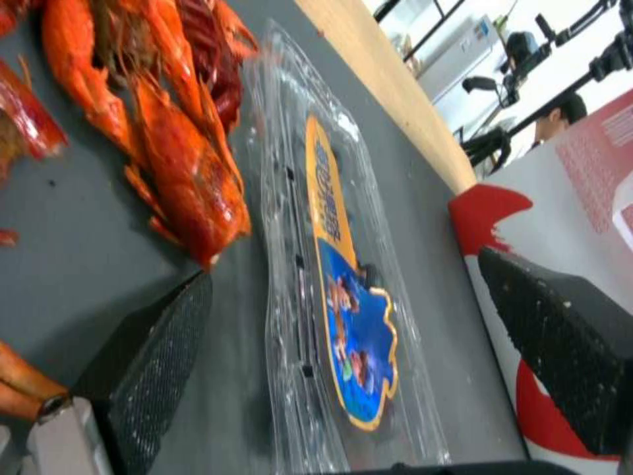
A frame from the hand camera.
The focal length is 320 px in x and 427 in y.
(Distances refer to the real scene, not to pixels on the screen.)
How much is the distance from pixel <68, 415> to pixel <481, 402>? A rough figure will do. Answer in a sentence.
From pixel <68, 415> to pixel <481, 402> it is 0.33 m.
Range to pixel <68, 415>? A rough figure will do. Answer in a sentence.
The range from the camera to pixel <68, 415> is 0.06 m.
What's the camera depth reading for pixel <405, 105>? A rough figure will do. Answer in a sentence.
Pixel <405, 105> sits 0.53 m from the camera.
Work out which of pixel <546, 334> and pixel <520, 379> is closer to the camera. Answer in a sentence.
For pixel <546, 334> versus pixel <520, 379>, closer to the camera is pixel <546, 334>.
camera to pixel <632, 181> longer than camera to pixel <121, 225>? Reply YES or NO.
YES.
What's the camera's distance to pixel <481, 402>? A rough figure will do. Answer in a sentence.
The camera sees pixel <481, 402> at a depth of 0.31 m.
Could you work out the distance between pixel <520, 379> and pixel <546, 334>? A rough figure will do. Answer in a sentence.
Taking depth into account, pixel <520, 379> and pixel <546, 334> are 0.36 m apart.
